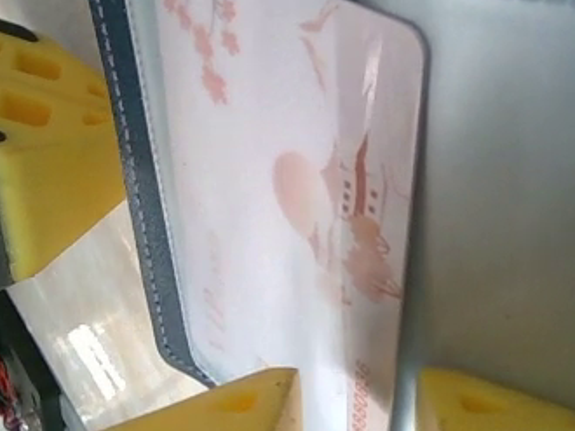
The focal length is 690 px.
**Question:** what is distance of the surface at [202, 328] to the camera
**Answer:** 14.1 cm

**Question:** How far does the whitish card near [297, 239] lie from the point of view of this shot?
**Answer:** 10.5 cm

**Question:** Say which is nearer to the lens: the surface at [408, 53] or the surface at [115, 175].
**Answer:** The surface at [408, 53]

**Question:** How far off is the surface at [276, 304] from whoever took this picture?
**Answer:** 11.6 cm

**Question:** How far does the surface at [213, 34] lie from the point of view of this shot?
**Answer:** 10.1 cm

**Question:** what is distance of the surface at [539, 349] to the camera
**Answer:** 8.0 cm

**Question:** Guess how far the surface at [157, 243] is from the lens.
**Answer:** 14.2 cm

